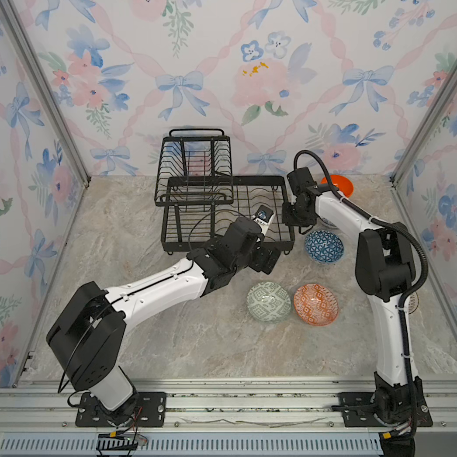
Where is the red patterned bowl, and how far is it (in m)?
(316, 305), 0.904 m
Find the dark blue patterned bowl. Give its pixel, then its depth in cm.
(323, 247), 102.2 cm
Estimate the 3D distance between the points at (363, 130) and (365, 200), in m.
0.244
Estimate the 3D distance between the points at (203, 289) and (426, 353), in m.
0.650
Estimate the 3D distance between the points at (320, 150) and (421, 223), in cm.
42.4
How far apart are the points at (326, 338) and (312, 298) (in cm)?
10.8
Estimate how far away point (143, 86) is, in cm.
98.0
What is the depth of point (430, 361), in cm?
82.7
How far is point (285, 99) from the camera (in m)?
1.013
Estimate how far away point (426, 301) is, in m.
0.926
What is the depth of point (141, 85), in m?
0.979
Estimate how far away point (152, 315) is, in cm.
51.5
